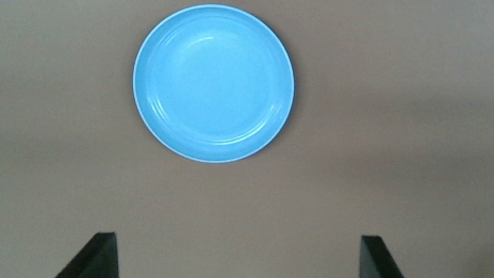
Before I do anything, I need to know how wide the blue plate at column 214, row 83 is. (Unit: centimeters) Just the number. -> 20.0
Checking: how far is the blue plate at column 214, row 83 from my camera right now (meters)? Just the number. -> 0.526
